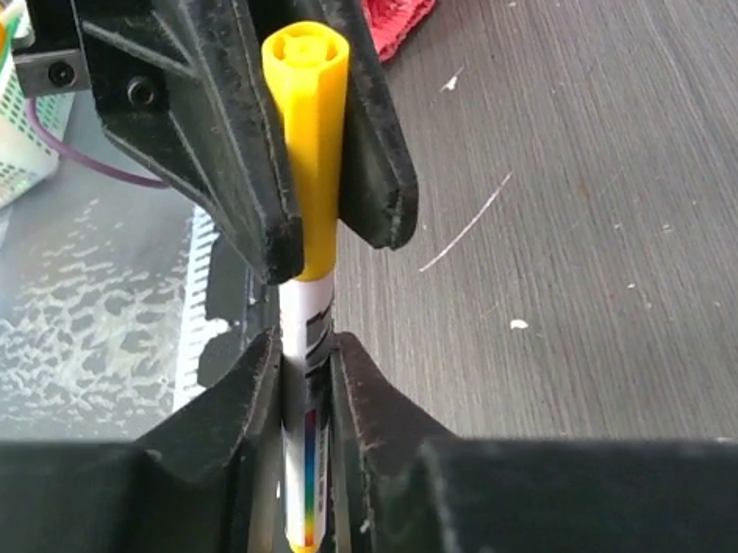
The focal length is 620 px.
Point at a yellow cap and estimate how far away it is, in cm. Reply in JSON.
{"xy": [304, 58], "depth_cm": 9.1}
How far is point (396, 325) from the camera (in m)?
0.37
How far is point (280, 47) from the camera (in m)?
0.09
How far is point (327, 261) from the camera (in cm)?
11.0
